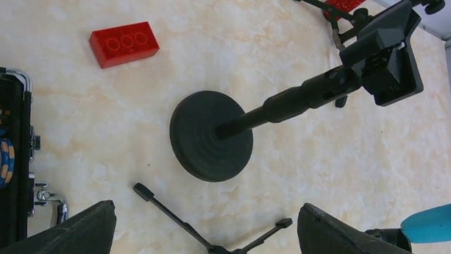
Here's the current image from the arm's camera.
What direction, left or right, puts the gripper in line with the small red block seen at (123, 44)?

Left.

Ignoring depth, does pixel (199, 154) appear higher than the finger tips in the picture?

Yes.

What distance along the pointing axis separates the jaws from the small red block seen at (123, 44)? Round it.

23cm.

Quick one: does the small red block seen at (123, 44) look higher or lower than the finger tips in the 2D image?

Higher.

